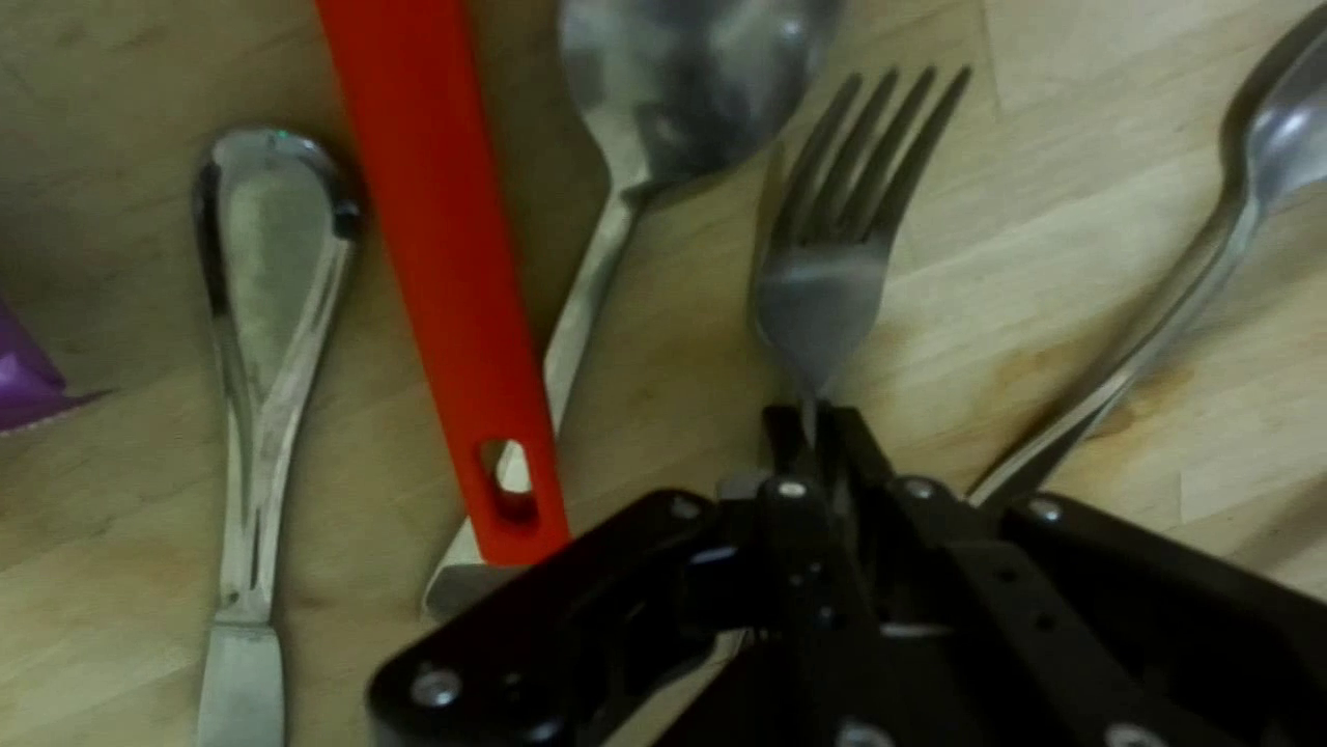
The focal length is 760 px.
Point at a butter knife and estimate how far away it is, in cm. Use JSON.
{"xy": [242, 665], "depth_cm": 18.9}
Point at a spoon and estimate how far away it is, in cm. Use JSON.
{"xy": [706, 84], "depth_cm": 11.9}
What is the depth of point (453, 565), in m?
0.181
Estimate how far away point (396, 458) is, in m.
0.164
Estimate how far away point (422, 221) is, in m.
0.123
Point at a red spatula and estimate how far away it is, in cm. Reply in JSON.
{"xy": [435, 239], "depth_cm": 12.5}
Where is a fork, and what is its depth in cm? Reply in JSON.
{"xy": [827, 285], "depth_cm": 15.1}
